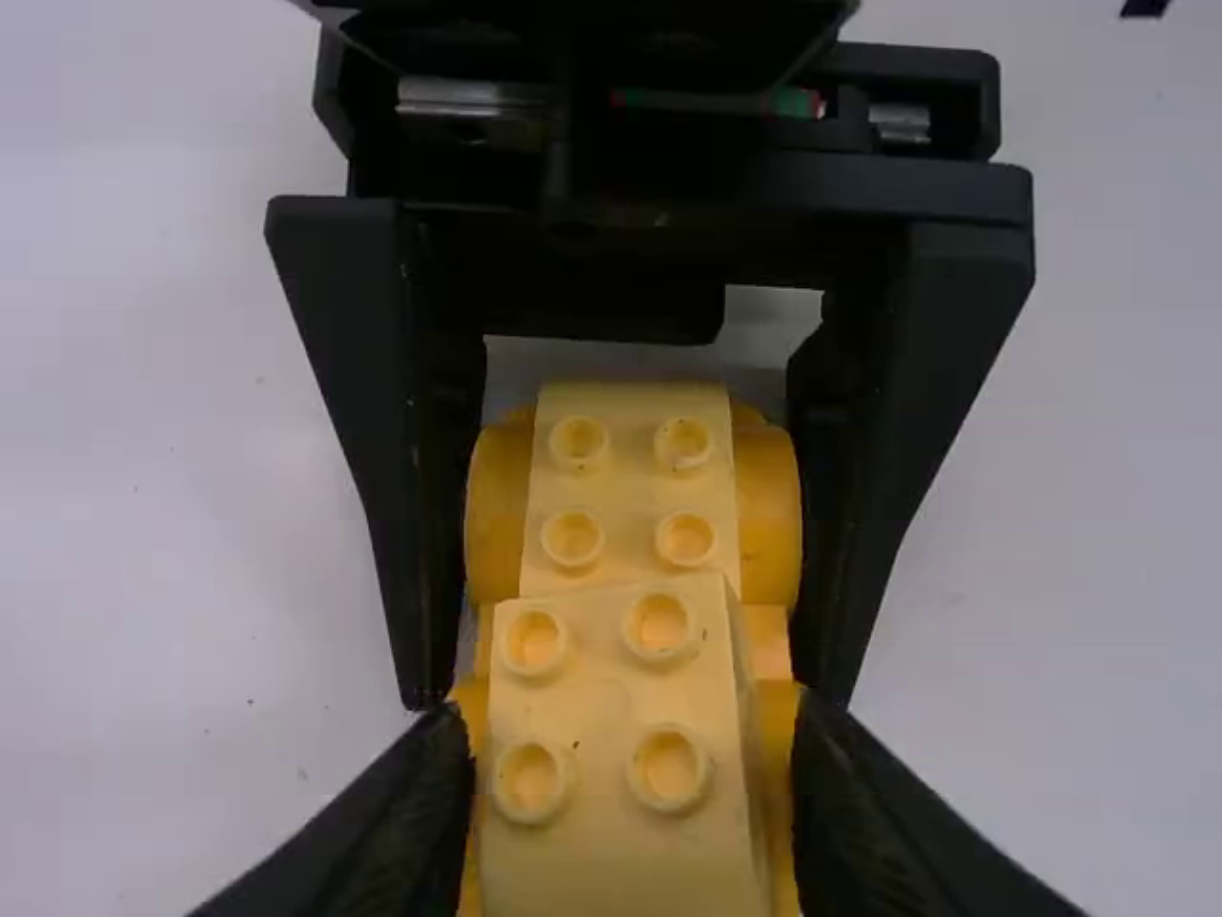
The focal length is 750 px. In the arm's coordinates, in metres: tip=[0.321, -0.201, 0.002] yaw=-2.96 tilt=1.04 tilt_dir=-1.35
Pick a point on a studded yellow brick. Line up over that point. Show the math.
Studded yellow brick: pixel (631, 767)
Going straight down, the gripper lands at: (631, 736)
Offset right in the image ~ 0.001 m
Offset up in the image ~ -0.006 m
Image right, in the arm's axes = (cos(yaw), sin(yaw)) = (cos(-2.96), sin(-2.96)) = (-0.984, -0.181)
Image up, in the arm's axes = (-sin(yaw), cos(yaw)) = (0.181, -0.984)
Move = offset right * image right + offset up * image up = 0.001 * (-0.984, -0.181) + (-0.006) * (0.181, -0.984) = (-0.002, 0.006) m
Target = tip + move = (0.321, -0.201) + (-0.002, 0.006) = (0.319, -0.195) m
Length of the move = sqrt((-0.002)**2 + 0.006**2) = 0.006 m
Lined up before the move (within 0.02 m)? 0.006 < 0.02, so yes
